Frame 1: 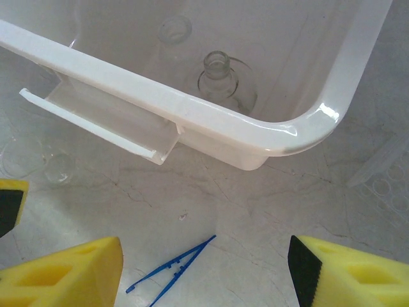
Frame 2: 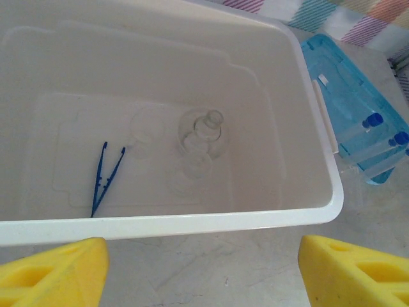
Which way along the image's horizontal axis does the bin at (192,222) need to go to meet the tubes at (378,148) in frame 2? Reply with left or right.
right
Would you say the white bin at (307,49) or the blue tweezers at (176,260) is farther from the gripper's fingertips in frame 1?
the white bin
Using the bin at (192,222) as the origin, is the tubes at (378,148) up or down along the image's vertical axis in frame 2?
up
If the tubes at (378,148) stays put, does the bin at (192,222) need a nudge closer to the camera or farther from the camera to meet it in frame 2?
farther
